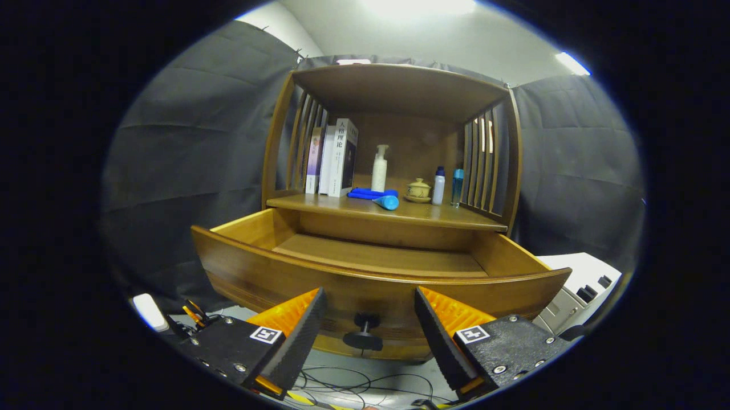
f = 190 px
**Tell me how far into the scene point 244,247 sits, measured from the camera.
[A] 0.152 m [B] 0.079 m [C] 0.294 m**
[A]

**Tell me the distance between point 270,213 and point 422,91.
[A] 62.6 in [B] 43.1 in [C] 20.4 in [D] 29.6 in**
[C]

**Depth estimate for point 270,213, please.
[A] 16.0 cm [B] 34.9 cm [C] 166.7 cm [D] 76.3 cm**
[B]

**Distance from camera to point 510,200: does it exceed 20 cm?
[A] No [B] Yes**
[B]

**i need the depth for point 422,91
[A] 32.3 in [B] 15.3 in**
[B]

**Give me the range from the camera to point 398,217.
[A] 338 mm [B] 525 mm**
[A]

